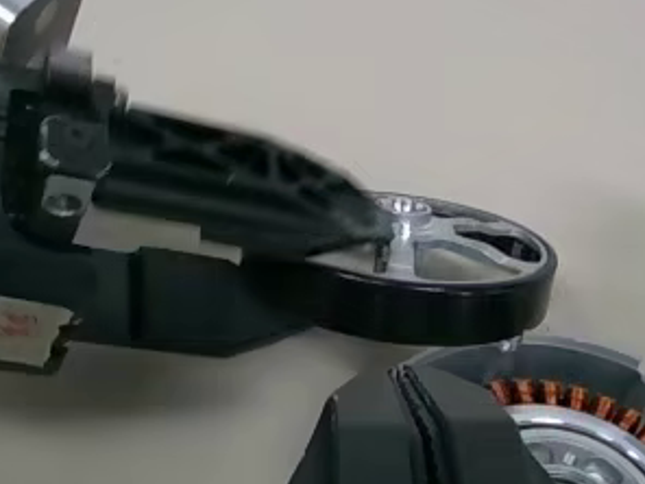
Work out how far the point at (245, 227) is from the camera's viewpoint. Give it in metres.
about 0.180 m
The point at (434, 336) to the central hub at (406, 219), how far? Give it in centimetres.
about 3.8 cm
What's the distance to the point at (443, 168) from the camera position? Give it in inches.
about 11.2 in
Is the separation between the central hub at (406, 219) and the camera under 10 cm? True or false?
false
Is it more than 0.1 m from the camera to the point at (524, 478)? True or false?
false
